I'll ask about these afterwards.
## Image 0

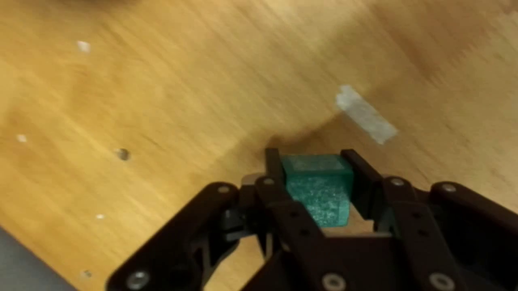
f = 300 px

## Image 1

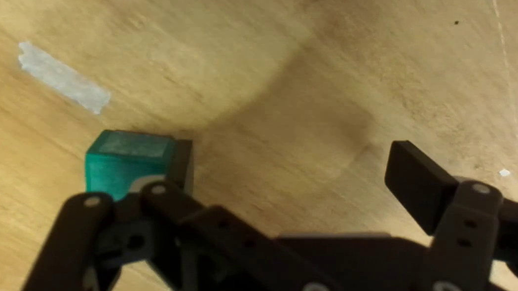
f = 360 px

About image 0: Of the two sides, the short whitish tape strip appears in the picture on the right.
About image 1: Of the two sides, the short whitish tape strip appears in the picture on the left.
